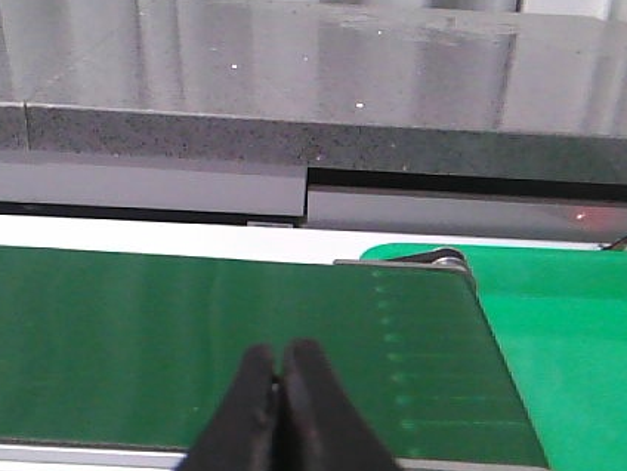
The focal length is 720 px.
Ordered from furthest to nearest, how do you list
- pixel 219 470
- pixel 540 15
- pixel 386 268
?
pixel 540 15, pixel 386 268, pixel 219 470

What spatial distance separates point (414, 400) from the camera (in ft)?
1.006

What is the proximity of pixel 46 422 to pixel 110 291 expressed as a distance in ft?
0.315

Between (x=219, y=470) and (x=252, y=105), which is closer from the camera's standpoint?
(x=219, y=470)

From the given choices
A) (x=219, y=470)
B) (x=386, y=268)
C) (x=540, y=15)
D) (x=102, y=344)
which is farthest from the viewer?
(x=540, y=15)

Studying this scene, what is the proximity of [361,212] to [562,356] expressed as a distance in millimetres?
210

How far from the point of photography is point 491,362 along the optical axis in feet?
1.089

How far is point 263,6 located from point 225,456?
1.020 meters

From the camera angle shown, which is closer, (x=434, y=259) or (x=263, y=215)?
(x=434, y=259)

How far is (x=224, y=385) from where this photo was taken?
1.017 ft

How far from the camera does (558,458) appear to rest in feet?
1.262

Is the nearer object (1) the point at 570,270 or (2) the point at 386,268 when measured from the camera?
(2) the point at 386,268

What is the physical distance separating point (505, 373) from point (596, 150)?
0.314 meters

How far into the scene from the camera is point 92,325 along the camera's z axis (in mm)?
343

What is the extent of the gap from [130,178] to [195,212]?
6.1 centimetres

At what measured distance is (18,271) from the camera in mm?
382

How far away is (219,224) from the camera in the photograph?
2.012ft

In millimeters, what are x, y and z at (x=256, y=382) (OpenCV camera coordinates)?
(-8, 20, 98)

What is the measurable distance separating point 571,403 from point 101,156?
1.263 ft

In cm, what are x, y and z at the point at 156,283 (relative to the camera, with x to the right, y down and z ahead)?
(-8.3, 2.5, 38.1)

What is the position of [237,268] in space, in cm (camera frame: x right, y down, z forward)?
(-4.2, 1.8, 39.9)

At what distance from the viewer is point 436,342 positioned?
344 millimetres

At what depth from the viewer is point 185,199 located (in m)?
0.598
